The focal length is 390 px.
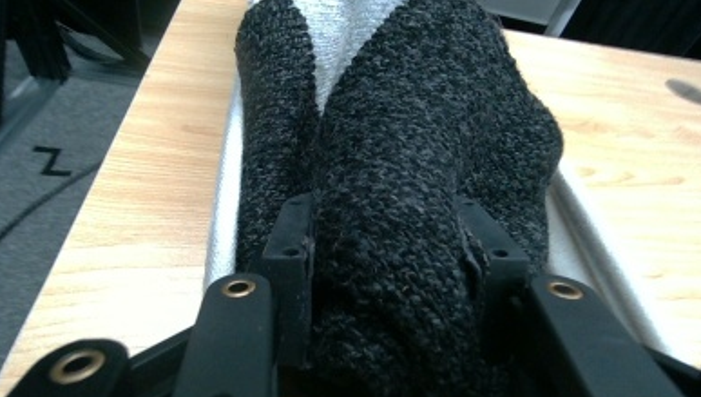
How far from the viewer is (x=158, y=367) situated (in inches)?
2.57

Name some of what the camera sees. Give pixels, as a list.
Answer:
- white bin [580,211]
- knitted cloth [408,167]

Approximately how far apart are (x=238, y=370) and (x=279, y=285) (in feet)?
0.078

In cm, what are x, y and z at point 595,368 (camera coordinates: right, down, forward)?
(3.5, 2.4, 5.7)

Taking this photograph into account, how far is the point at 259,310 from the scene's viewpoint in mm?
67

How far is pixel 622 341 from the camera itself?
6.2 cm

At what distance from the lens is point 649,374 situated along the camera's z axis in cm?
5.6

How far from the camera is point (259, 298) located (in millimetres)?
70

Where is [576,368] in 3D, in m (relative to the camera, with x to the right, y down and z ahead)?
(0.032, 0.024, 0.057)

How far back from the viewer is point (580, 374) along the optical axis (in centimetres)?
5.6

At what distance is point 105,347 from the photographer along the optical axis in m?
0.060

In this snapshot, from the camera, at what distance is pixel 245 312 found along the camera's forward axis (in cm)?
6.6
